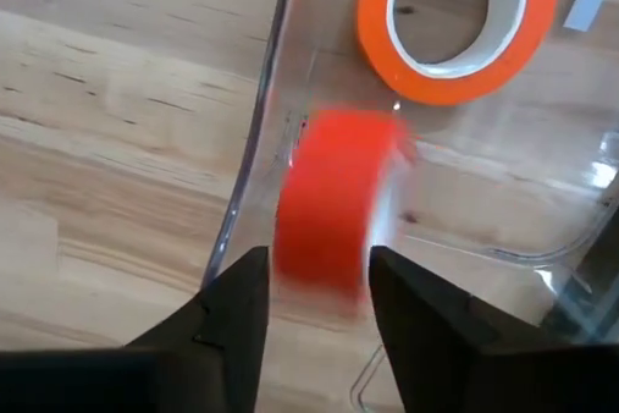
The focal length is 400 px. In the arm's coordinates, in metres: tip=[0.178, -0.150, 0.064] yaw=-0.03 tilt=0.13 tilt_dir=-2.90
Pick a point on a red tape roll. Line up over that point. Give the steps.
Red tape roll: at (335, 205)
Spot straight below the gripper: (324, 260)
Offset right in the image ~ 0.002 m
Offset up in the image ~ 0.017 m
Image right, in the arm's axes = (cos(yaw), sin(yaw)) = (cos(-0.03), sin(-0.03)) = (1.000, -0.030)
Image up, in the arm's axes = (-sin(yaw), cos(yaw)) = (0.030, 1.000)
Move = offset right * image right + offset up * image up = 0.002 * (1.000, -0.030) + 0.017 * (0.030, 1.000) = (0.003, 0.017) m
New position = tip + move = (0.178, -0.150) + (0.003, 0.017) = (0.181, -0.133) m
Distance to move = sqrt(0.003**2 + 0.017**2) = 0.017 m
Lined up before the move (within 0.02 m)? 0.017 < 0.02, so yes
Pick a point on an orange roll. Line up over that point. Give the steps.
Orange roll: at (457, 28)
Spot straight below the gripper: (324, 260)
Offset right in the image ~ 0.046 m
Offset up in the image ~ 0.060 m
Image right, in the arm's axes = (cos(yaw), sin(yaw)) = (cos(-0.03), sin(-0.03)) = (1.000, -0.030)
Image up, in the arm's axes = (-sin(yaw), cos(yaw)) = (0.030, 1.000)
Move = offset right * image right + offset up * image up = 0.046 * (1.000, -0.030) + 0.060 * (0.030, 1.000) = (0.048, 0.059) m
New position = tip + move = (0.178, -0.150) + (0.048, 0.059) = (0.226, -0.091) m
Distance to move = sqrt(0.048**2 + 0.059**2) = 0.076 m
Lined up before the move (within 0.02 m)? 0.076 >= 0.02, so no
